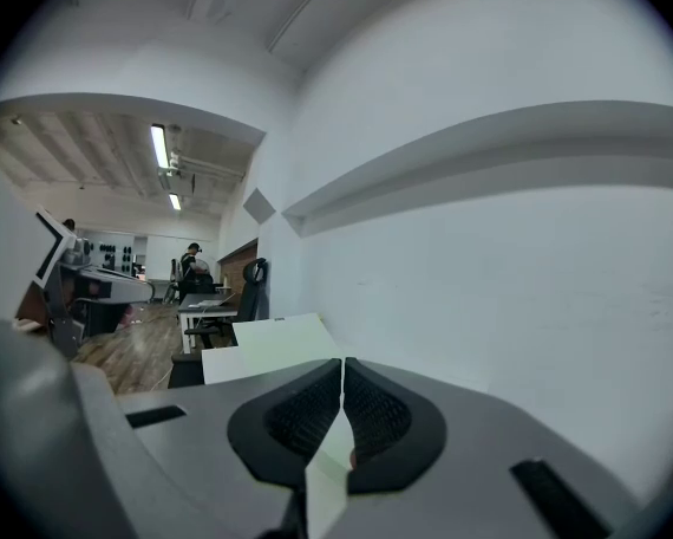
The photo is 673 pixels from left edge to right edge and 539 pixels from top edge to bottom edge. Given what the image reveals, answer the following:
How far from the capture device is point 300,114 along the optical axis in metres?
1.145

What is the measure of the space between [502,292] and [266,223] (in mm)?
1418

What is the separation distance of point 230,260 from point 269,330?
12.914 ft

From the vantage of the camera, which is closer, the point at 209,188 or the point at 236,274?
the point at 236,274

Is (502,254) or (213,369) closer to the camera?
(502,254)

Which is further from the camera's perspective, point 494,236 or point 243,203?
point 243,203

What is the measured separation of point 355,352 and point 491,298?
598 millimetres

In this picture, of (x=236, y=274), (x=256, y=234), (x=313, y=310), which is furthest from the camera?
(x=236, y=274)

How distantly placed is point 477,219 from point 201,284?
331.5 cm

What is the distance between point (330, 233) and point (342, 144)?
46.0 cm

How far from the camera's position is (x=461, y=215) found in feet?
1.571

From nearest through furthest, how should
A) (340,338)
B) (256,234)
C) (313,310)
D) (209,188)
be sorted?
(340,338), (313,310), (256,234), (209,188)

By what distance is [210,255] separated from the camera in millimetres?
5248

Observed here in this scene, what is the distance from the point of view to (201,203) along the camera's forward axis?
4.763 meters

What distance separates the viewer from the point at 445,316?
495mm

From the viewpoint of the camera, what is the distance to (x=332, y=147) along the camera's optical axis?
0.754 meters

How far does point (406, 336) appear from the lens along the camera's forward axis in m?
0.594

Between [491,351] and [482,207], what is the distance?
42.8 centimetres

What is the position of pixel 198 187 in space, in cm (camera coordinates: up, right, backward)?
(214.7, -363.3, -386.9)

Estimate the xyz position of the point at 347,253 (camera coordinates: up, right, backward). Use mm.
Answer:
(79, 55, -869)

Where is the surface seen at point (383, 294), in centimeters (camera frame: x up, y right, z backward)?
(-10.2, 18.6, -69.2)

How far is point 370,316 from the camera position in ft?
2.403

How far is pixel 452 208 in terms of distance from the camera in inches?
19.71
